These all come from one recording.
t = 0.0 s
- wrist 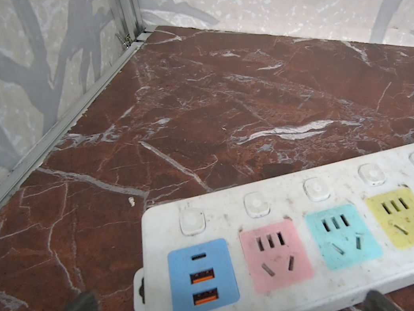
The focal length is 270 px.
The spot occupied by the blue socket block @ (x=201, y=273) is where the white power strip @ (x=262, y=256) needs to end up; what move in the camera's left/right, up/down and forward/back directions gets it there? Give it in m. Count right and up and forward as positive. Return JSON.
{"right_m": -0.035, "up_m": -0.008, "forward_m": -0.005}
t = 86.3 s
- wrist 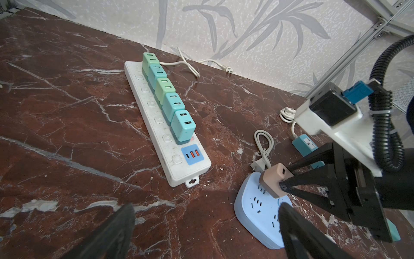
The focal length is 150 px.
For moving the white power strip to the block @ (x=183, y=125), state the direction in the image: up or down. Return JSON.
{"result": "up"}
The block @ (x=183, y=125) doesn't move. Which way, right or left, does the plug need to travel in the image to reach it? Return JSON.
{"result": "left"}
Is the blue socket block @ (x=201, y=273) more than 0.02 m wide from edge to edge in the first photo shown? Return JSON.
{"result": true}
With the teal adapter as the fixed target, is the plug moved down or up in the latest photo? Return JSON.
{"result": "up"}
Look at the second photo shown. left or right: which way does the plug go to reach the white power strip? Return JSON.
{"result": "left"}
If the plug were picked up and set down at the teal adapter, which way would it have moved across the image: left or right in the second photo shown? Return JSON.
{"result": "left"}
